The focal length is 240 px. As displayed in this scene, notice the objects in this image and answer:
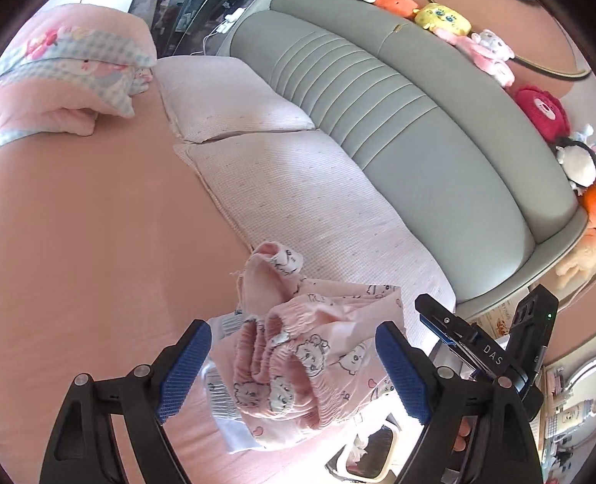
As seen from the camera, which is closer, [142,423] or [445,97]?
[142,423]

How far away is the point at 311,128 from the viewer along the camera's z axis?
2.201ft

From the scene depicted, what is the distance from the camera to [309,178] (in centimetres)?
52.8

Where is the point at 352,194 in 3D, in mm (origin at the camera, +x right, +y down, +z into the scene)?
(131, -114, 551)

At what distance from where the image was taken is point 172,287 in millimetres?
305

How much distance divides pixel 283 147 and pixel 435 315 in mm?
488

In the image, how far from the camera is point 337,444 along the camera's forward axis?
271mm

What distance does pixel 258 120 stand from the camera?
0.574m

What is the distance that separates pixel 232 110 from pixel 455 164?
59.3 cm

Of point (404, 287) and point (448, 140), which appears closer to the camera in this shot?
point (404, 287)

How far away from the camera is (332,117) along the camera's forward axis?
63.7 cm

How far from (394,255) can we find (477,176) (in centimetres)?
31.8

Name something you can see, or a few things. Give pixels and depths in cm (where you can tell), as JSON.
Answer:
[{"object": "grey padded headboard", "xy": [429, 121], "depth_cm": 49.3}, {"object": "pink bed sheet", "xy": [83, 244]}, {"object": "folded pink pyjama garment", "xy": [314, 363]}, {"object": "white bin", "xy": [372, 451], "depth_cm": 49.7}]

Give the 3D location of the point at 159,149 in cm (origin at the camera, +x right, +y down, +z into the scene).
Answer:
(-30.7, -21.3, 43.4)

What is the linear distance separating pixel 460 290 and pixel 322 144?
547 mm

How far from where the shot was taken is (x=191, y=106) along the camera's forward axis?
0.514 m

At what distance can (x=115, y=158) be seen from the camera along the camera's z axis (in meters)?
0.360

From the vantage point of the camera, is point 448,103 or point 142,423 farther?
point 448,103
